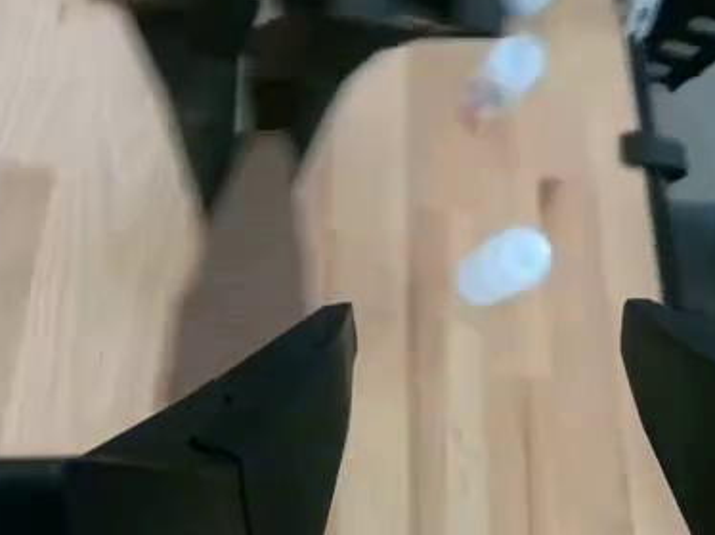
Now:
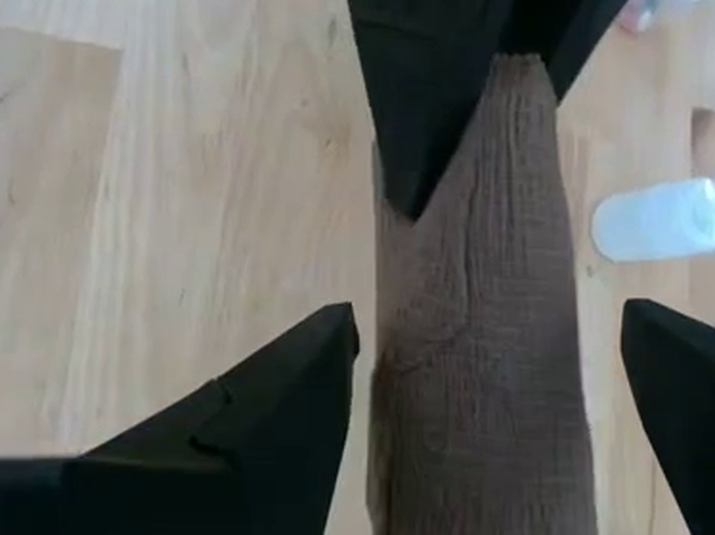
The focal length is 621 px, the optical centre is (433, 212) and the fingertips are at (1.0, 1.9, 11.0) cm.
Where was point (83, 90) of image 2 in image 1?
[22, 203]
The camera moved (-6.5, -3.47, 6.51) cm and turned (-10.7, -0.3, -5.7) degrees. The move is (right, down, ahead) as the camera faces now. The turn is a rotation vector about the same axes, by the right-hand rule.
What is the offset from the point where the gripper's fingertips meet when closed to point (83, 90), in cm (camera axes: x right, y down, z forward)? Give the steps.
Same point in image 1: (22, 203)
Lens distortion: small
Without the rotation = (22, 203) rotated by (10.7, 0.3, 5.7) degrees = (25, 44)
Disparity in x = 25 - 83 = -58 px
Pixels from centre = 25 - 433 = -408 px
Depth = (focal length · move right - pixels from centre · move ahead) / disparity = (621 · (-6.5) - (-408) · 6.51) / (-58) = (-4036.5 - (-2656.08)) / (-58) = -1380.42 / (-58) = 23.8 cm
Right of the camera ≈ -13.6 cm
Down from the camera ≈ -4.7 cm
Offset = (right, down, depth) - fingertips = (-13.6, -4.7, 23.8) - (1.0, 1.9, 11.0) = (-14.6, -6.6, 12.8) cm
Between the fingers? no
